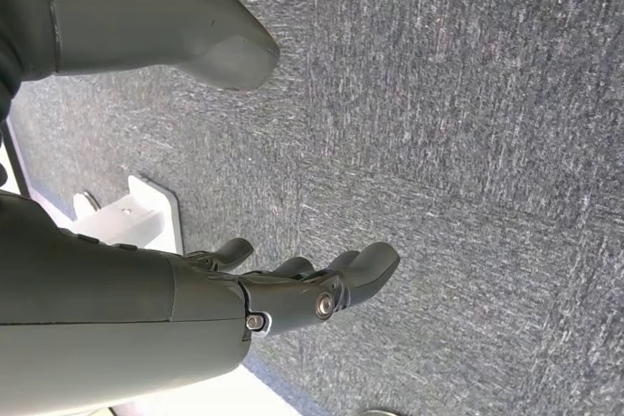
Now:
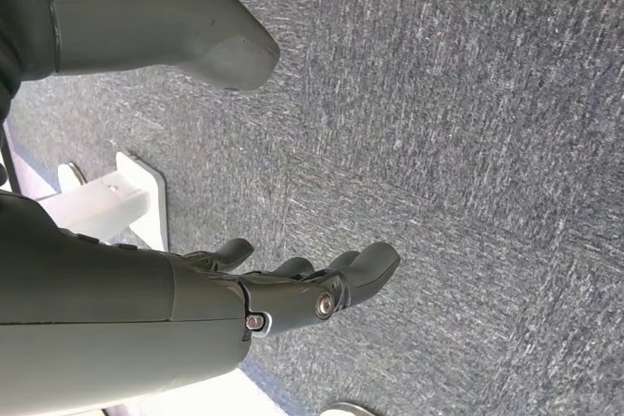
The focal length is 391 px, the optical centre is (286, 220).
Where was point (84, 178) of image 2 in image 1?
[99, 205]
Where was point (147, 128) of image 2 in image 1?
[157, 149]
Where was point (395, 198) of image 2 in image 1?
[409, 192]
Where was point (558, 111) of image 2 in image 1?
[570, 83]
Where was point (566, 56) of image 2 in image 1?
[572, 26]
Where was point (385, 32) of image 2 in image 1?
[384, 25]
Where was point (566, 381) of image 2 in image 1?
[610, 367]
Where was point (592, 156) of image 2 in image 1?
[611, 125]
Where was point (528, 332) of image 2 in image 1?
[563, 318]
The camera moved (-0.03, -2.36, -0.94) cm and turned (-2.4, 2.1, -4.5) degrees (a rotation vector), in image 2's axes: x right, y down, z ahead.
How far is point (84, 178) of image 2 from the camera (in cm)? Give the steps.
In image 1: (99, 205)
Lens distortion: small
Without the rotation = (99, 205) rotated by (2.4, -2.1, 4.5) degrees = (83, 173)
Disparity in y = 173 - 178 = -5 px, too small to triangulate
Depth ~ 189.6 cm
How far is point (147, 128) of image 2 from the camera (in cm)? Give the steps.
In image 1: (157, 149)
Lens distortion: small
Without the rotation = (157, 149) rotated by (2.4, -2.1, 4.5) degrees = (146, 120)
Disparity in y = 120 - 128 = -8 px, too small to triangulate
Depth ~ 129.7 cm
